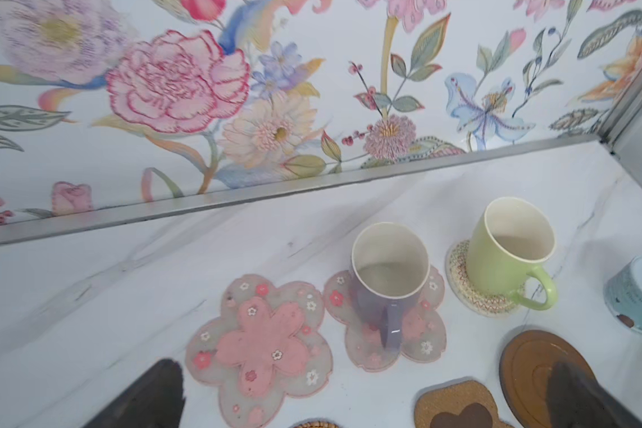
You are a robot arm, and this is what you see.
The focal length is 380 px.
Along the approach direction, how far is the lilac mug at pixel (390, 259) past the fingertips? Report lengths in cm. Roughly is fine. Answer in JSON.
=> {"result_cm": 32}
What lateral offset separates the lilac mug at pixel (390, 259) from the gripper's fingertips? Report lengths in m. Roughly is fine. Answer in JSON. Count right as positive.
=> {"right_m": 0.04}
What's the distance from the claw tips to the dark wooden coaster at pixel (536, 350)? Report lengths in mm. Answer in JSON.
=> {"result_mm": 429}
